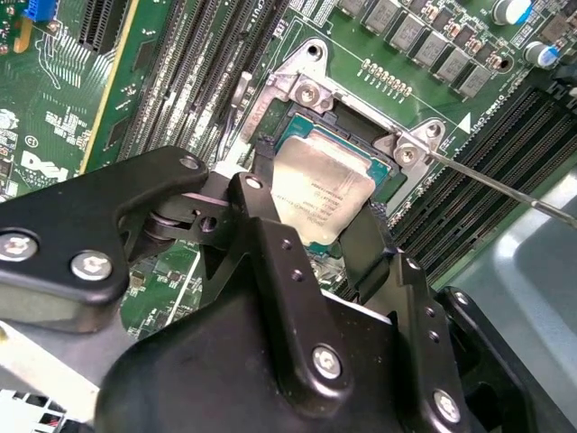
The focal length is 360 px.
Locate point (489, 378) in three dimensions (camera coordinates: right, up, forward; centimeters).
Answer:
(5.3, -4.3, 9.2)

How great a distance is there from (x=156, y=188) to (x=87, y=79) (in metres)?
0.076

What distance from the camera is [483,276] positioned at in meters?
0.168

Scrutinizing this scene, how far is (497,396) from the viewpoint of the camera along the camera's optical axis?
8.9 centimetres

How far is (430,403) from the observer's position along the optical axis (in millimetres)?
66

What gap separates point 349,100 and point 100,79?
0.093 m

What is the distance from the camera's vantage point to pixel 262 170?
0.121m

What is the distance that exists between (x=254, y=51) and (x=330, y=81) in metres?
0.029

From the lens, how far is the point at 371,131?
14.1cm

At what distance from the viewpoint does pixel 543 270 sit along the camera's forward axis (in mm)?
148

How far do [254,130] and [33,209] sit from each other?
8.9 centimetres

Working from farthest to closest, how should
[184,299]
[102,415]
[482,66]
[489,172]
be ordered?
1. [184,299]
2. [489,172]
3. [482,66]
4. [102,415]

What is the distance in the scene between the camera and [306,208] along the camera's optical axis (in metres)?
0.151

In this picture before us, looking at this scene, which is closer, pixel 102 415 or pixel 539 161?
pixel 102 415

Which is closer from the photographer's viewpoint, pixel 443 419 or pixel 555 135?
pixel 443 419

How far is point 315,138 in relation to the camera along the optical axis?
137 millimetres

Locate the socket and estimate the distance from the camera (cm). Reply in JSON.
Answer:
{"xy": [355, 130], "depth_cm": 14.1}

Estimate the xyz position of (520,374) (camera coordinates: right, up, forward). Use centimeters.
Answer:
(5.9, -4.1, 9.0)
